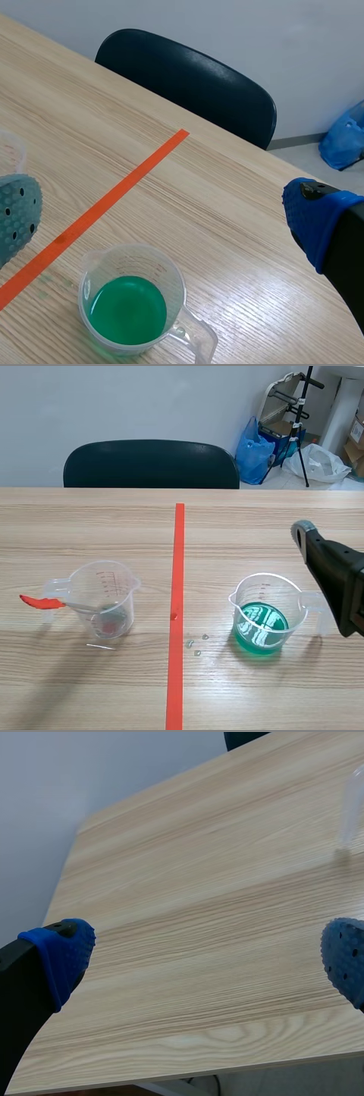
### Depth reading at the spot at (0,127)? Tell me briefly.
That's 47.9 cm.

### Estimate how far the spot at (0,127) lies from the spot at (140,314) in the physical scene. Tell me briefly.
About 37.5 cm, straight-line.

### If I'm looking through this camera, how far away is the spot at (217,42)? Tell me briefly.
Maybe 106.9 cm.

### How far away from the viewer does the spot at (223,180) sit? Tell me briefly.
Roughly 50.0 cm.

### So how far away from us is the spot at (294,157) in this picture? Tell me briefly.
I'd estimate 179.0 cm.

### Distance from the spot at (217,42) to the spot at (223,180)? Tell me briefly.
Around 76.3 cm.

